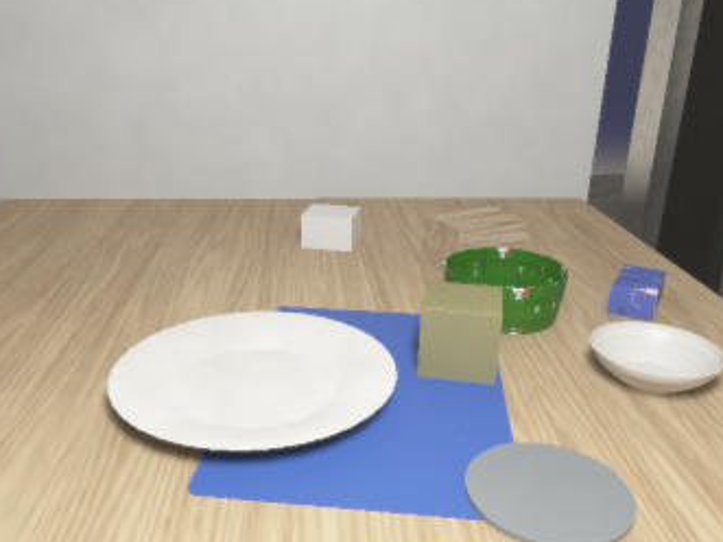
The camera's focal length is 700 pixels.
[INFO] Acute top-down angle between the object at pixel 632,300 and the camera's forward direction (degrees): 28°
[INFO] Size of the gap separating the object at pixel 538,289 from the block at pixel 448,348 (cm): 3 centimetres
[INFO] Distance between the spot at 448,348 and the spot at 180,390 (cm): 21 centimetres
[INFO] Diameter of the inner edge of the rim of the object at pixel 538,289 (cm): 12 centimetres
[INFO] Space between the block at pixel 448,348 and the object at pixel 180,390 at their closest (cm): 2 centimetres
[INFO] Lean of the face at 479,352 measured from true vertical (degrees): 0°
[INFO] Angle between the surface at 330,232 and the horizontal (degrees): 90°
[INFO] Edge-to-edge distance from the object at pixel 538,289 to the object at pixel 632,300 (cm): 5 centimetres
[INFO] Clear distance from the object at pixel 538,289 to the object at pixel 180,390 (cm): 11 centimetres
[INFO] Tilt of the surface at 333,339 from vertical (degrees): 73°
